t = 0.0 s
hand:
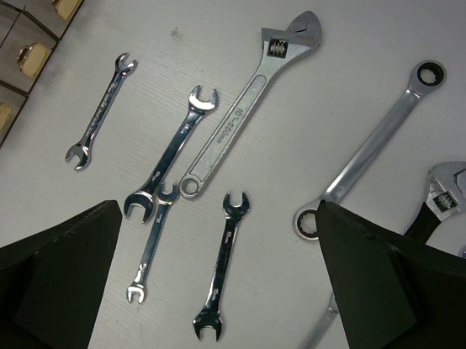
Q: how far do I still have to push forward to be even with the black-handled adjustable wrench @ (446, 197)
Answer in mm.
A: 104
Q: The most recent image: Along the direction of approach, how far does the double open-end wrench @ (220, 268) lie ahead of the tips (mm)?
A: 61
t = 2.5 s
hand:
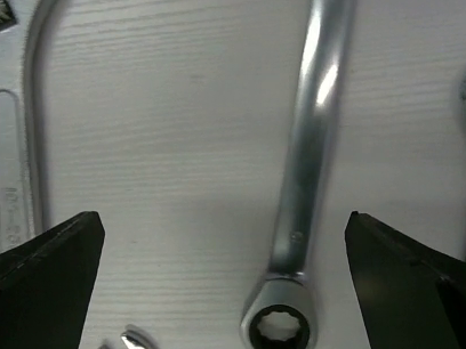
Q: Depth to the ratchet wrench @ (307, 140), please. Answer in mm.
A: 194
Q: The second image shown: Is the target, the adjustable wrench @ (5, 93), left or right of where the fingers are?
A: left
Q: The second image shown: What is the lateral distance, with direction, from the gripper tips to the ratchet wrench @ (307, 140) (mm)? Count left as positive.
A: -37
